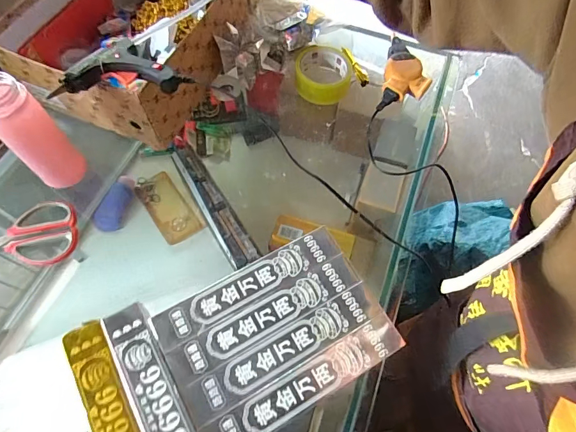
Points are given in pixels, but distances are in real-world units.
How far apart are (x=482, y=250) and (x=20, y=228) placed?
0.89 metres

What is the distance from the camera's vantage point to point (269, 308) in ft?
1.43

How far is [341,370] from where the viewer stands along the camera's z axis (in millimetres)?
409

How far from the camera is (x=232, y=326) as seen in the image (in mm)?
427

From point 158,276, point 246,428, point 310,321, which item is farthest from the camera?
point 158,276

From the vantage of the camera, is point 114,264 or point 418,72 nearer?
point 418,72

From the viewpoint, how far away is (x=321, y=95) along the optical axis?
611 mm

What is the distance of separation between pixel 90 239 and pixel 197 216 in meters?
0.21

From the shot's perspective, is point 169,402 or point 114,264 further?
point 114,264

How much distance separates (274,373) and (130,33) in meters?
0.58

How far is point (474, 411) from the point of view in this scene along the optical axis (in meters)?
0.44

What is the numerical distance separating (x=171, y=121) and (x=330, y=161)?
0.41 metres

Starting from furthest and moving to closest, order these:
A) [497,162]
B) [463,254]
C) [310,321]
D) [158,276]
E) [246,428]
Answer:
[497,162], [463,254], [158,276], [310,321], [246,428]

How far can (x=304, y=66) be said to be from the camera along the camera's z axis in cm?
64.9

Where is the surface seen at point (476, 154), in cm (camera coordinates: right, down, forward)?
(85.6, -27.7, 169.6)

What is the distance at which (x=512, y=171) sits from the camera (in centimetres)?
164.5

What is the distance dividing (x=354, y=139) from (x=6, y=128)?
0.62 metres

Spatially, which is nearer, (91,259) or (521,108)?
(91,259)

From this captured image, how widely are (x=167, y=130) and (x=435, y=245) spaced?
0.75 meters

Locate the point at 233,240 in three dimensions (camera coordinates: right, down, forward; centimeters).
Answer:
(-9.6, 4.4, 68.1)

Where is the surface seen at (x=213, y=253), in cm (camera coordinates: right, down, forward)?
(-14.4, 7.3, 74.1)

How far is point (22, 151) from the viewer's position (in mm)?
468

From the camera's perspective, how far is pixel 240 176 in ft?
2.76
